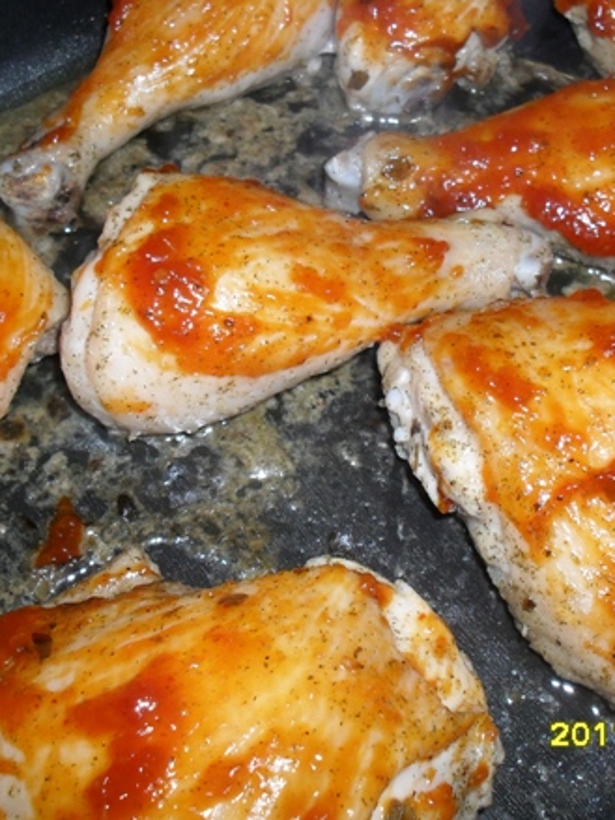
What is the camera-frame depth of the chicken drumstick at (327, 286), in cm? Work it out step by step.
Edges: (100, 237), (536, 286)
Real size parallel to the image plane ~ 12.0 cm
Size in pixels = sqrt((536 - 100)**2 + (286 - 237)**2) = 439 px
Focal length ~ 1210 px
Depth = focal length * real size / size in pixels = 1210 * 12.0 / 439 = 33.1 cm
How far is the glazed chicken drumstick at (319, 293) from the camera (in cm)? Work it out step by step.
Edges: (103, 225), (538, 284)
Real size parallel to the image plane ~ 12.0 cm
Size in pixels = sqrt((538 - 103)**2 + (284 - 225)**2) = 439 px
Depth = focal length * real size / size in pixels = 1210 * 12.0 / 439 = 33.1 cm
